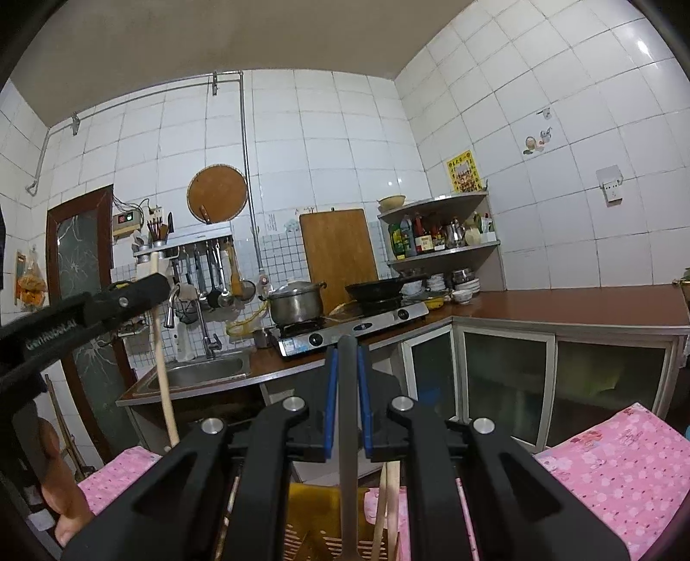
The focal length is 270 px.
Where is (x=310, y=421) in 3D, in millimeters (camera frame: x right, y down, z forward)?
(-11, 42, 73)

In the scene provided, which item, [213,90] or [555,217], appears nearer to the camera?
[555,217]

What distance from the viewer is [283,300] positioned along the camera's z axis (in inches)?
44.18

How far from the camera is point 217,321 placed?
1.297 meters

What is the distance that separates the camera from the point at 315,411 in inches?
3.01

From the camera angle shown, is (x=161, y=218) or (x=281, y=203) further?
(x=281, y=203)

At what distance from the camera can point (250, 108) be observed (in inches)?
56.53

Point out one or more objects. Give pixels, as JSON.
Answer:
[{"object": "pink flowered tablecloth", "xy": [604, 458]}, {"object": "grey metal utensil handle", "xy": [347, 432]}]

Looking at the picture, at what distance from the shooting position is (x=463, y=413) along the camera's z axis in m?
1.198

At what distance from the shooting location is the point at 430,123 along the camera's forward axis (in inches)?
67.59

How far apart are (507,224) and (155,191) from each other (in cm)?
212.6

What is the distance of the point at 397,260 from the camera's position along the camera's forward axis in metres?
1.696

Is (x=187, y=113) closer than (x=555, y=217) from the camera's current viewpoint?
No

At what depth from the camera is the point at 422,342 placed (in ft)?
3.749

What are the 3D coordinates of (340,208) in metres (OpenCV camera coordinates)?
(-0.032, -0.477, 1.650)

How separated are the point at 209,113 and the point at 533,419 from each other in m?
2.470

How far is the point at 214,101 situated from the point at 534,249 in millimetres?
2247

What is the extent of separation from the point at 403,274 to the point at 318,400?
1.733 m
